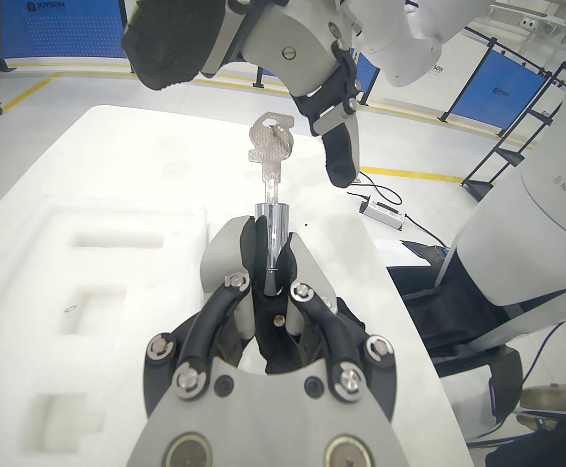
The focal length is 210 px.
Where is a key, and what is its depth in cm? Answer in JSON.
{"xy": [272, 141], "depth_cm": 12.0}
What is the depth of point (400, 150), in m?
2.145
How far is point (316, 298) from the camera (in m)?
0.085
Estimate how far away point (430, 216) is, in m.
1.523
